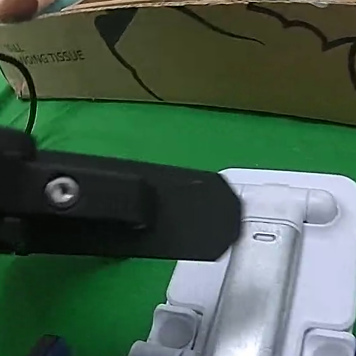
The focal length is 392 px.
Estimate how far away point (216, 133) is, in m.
0.21
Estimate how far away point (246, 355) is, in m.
0.12
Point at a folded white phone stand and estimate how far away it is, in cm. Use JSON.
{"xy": [259, 316], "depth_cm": 12.4}
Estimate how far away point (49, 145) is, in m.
0.24
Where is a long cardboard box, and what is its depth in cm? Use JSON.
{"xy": [336, 68], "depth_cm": 17.2}
